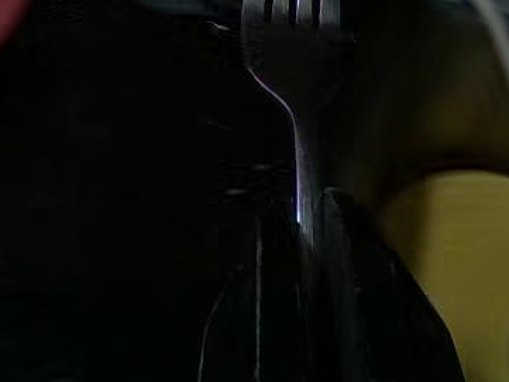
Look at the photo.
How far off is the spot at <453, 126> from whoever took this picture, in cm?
47.5 cm
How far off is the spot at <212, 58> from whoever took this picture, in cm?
30.3 cm
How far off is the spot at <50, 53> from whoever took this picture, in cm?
29.3 cm
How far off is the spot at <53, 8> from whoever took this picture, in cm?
33.3 cm
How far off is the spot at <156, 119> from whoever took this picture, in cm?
25.7 cm
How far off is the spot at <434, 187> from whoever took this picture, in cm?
49.2 cm
